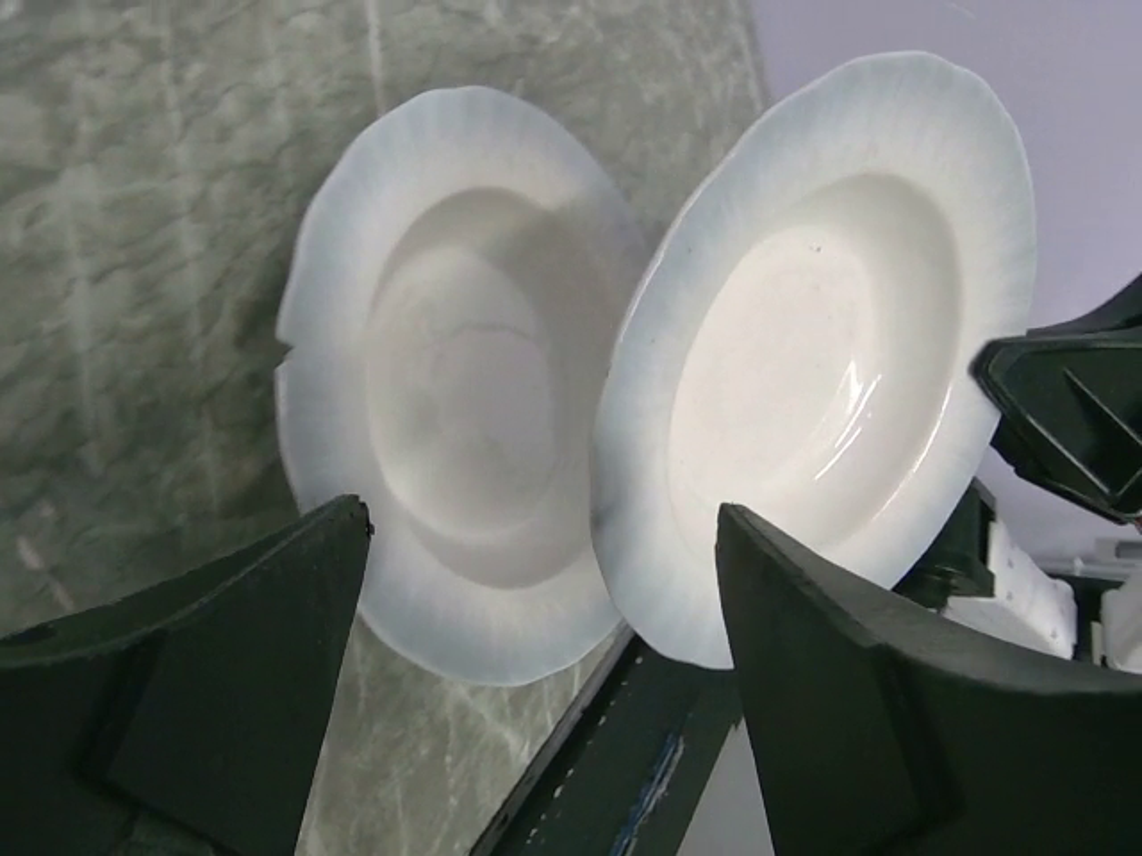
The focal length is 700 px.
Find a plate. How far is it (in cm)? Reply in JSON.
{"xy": [823, 293], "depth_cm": 22.3}
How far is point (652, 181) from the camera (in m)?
0.412
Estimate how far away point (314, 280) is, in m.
0.181
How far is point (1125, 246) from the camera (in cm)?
55.7
